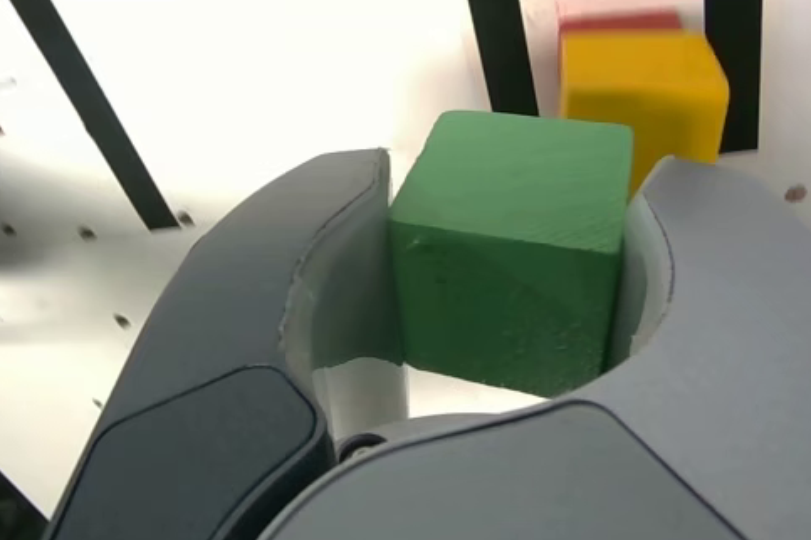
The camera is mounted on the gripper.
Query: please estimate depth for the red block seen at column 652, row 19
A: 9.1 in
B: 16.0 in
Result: A
